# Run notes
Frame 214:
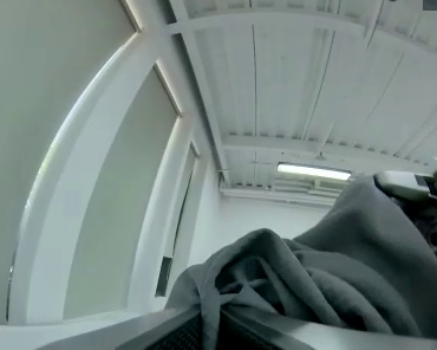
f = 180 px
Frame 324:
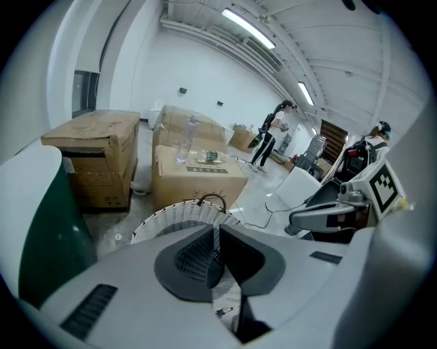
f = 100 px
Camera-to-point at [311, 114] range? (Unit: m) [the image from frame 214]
approximately 2.09 m
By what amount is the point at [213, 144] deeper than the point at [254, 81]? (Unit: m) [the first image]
approximately 0.91 m
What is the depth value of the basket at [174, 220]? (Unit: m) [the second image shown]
approximately 0.38 m
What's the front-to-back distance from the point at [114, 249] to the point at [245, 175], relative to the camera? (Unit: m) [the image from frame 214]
approximately 2.55 m
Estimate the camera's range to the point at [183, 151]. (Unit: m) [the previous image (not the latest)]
approximately 1.82 m
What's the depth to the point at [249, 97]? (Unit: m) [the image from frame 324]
approximately 2.65 m
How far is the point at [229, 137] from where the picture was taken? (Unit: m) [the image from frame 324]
approximately 2.69 m
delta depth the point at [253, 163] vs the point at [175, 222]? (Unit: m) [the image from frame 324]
approximately 1.76 m
